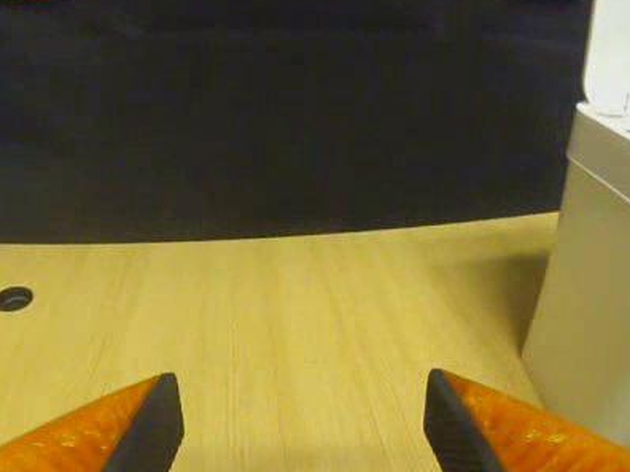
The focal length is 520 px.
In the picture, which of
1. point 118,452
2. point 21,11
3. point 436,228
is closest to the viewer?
point 118,452

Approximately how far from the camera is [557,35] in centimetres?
52.5

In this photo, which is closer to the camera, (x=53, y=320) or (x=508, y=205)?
(x=53, y=320)

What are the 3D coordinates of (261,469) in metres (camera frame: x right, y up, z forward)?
(-0.039, -0.209, 0.359)

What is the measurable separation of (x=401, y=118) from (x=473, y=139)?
0.353ft

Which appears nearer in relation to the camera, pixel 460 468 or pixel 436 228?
pixel 460 468

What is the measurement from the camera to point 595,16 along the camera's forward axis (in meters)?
0.313

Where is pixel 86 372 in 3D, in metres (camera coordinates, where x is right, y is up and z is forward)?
(-0.215, -0.156, 0.440)

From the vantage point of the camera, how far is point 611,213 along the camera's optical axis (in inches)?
11.78

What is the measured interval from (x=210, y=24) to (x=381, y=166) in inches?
10.80

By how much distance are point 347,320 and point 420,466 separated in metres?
0.209

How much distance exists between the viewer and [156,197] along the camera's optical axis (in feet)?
1.891

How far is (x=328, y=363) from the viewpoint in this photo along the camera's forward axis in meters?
0.472

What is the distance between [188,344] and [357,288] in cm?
20.1

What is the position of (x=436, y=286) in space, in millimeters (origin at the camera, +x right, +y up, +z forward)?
(142, -70, 582)

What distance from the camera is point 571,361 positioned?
1.201 feet

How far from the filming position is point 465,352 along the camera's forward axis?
485 mm

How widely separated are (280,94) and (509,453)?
476mm

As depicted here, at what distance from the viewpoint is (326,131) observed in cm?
55.5

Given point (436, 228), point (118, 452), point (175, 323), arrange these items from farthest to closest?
point (436, 228) → point (175, 323) → point (118, 452)

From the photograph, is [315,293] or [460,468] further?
[315,293]

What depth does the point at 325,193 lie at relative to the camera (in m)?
0.613

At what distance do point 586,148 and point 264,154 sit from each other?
347mm
